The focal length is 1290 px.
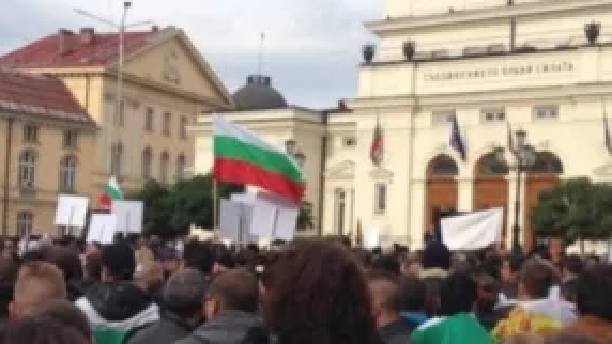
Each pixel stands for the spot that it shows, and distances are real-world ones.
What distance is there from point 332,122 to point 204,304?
57566 mm

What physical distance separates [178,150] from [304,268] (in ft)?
249

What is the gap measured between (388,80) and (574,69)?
9.59 m

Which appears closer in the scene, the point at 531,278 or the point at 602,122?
the point at 531,278

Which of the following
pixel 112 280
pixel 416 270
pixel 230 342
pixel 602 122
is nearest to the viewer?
pixel 230 342

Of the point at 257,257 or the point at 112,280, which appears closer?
the point at 112,280

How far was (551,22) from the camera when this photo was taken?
198ft

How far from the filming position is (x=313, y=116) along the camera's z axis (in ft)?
208

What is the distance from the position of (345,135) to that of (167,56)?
1972cm

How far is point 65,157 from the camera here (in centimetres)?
7073

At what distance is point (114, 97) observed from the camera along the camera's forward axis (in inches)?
2915

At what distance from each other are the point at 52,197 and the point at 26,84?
644 cm

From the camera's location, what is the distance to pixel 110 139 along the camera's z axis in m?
73.0

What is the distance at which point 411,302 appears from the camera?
26.5 feet

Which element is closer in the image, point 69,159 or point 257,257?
point 257,257

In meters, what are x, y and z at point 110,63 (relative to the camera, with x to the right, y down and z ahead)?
(-11.04, -6.14, 73.38)

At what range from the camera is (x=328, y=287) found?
435 cm

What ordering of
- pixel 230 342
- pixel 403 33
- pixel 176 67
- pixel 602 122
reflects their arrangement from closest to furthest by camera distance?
1. pixel 230 342
2. pixel 602 122
3. pixel 403 33
4. pixel 176 67

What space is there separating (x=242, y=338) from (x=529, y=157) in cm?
4687

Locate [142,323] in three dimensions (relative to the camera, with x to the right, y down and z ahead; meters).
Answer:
(-0.99, 0.92, 7.78)

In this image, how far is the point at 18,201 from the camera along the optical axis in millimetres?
67569

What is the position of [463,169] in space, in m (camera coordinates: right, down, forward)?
(6.72, -0.09, 55.33)

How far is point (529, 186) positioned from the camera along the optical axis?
52.9 metres
